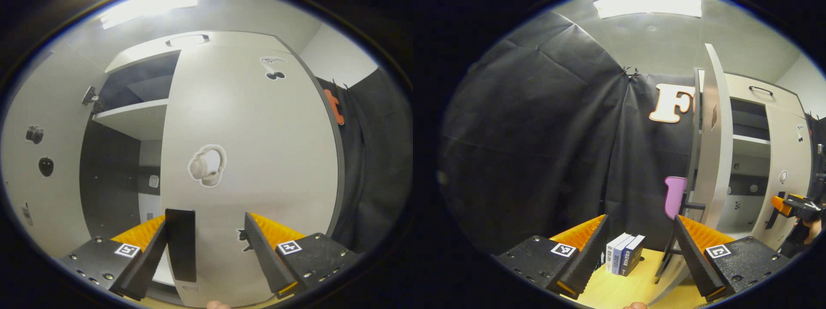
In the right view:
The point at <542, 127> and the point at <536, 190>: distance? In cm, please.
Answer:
23.1cm
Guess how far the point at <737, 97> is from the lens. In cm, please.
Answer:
28.9cm
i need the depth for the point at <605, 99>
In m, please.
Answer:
0.623m
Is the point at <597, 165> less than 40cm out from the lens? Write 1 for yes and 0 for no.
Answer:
0
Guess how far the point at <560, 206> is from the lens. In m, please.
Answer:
0.482m
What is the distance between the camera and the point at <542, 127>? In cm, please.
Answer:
38.6cm
